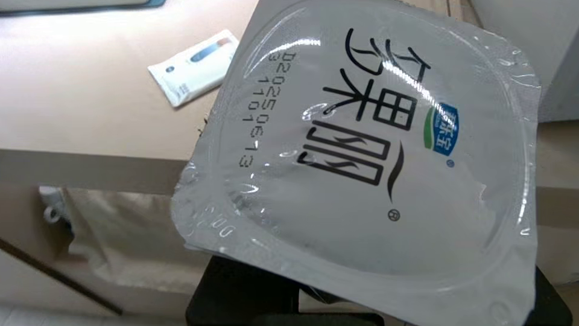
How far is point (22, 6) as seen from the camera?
67.7 centimetres

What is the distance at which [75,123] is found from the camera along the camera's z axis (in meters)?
0.505

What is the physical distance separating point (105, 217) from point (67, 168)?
0.418 m

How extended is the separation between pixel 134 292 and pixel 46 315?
1.710ft

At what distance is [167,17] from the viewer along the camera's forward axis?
0.624 m

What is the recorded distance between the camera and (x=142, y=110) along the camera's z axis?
1.644ft

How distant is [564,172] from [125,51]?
0.578 metres

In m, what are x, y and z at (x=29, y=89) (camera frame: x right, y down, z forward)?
(-0.354, -0.101, 0.560)

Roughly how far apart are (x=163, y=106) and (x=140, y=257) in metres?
0.542

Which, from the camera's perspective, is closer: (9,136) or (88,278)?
(9,136)

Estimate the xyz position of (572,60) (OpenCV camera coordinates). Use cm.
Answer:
(24.6, -8.9, 32.0)

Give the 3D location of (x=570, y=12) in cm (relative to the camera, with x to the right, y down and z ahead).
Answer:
(23.1, -12.4, 30.1)

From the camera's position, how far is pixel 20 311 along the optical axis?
1332 millimetres

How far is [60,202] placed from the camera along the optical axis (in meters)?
0.882

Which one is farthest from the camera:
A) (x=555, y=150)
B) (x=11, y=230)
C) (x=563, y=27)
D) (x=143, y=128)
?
(x=11, y=230)

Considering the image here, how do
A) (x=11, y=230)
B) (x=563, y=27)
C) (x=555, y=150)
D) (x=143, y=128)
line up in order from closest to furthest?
(x=563, y=27) → (x=555, y=150) → (x=143, y=128) → (x=11, y=230)

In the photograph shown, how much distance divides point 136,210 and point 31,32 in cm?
38.6

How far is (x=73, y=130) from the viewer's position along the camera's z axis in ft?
1.634

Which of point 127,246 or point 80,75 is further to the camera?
point 127,246

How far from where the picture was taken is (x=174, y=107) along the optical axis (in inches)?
19.58

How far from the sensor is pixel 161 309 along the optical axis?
1122mm

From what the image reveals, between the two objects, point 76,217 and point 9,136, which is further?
point 76,217

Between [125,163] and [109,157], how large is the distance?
1.8 cm
